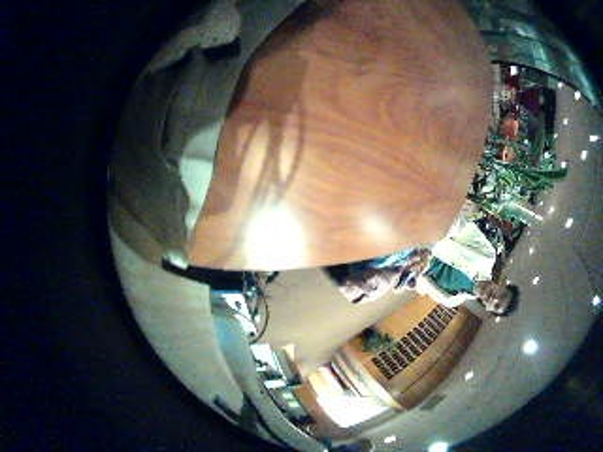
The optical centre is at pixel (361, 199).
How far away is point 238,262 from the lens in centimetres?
8.8

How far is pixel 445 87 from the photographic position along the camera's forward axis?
139 millimetres

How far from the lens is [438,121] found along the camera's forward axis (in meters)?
0.155

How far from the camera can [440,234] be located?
1.060 feet

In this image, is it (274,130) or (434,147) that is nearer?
(274,130)

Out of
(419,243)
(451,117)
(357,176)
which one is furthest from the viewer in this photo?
(419,243)

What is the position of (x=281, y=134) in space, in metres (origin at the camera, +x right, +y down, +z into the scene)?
(-0.051, -0.041, 0.077)

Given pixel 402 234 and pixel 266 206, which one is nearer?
pixel 266 206

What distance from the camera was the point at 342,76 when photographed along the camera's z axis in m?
0.080

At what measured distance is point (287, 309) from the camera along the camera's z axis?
125.6 cm

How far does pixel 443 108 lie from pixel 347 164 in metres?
0.158

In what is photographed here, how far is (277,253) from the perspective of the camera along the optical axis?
107mm

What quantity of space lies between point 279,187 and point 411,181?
143mm

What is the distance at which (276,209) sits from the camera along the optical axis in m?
0.094

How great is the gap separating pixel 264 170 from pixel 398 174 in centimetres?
12.5

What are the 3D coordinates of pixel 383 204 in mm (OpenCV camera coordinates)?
(24, 6, 156)

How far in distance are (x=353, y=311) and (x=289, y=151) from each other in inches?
115.62

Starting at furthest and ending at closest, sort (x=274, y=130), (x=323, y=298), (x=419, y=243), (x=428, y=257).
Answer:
(x=323, y=298) > (x=428, y=257) > (x=419, y=243) > (x=274, y=130)

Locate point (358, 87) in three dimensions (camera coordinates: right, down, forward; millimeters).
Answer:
(-2, -84, 90)

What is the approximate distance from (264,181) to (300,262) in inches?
3.33

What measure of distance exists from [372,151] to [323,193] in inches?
2.17

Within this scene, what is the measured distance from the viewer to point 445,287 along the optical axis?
0.639 m
